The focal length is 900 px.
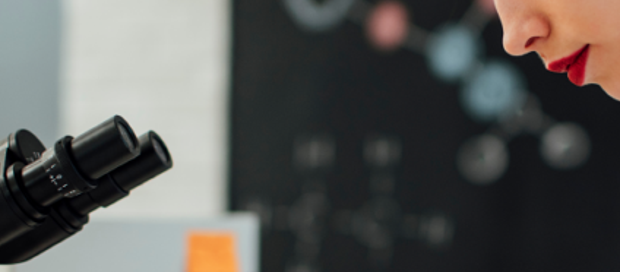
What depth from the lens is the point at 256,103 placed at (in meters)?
2.83

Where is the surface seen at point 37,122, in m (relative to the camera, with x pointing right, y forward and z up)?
(-0.88, 3.17, 0.04)

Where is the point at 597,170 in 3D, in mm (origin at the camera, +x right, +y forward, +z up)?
(820, 2501, -96)

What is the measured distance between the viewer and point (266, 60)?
283cm

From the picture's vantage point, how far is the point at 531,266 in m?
2.53

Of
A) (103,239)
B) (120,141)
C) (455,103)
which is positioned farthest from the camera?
(455,103)

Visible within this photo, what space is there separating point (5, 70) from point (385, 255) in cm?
147

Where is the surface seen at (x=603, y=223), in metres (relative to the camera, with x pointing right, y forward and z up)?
(0.83, 2.48, -0.25)

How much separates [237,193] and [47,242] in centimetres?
204

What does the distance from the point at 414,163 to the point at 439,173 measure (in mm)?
81

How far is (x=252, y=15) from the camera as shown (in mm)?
2858

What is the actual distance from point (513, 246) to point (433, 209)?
0.85 feet

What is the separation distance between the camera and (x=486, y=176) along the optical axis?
259 centimetres

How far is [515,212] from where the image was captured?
101 inches

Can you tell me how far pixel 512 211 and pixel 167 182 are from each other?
1.07 m

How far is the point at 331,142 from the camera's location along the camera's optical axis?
2.74 m

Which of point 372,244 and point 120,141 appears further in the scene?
point 372,244

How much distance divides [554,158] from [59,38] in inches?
66.4

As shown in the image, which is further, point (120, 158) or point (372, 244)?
point (372, 244)

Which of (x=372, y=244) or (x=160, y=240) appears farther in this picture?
(x=372, y=244)

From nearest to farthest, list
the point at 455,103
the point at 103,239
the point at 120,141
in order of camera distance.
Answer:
the point at 120,141 → the point at 103,239 → the point at 455,103

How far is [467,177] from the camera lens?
8.56 ft

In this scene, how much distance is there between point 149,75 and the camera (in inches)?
117
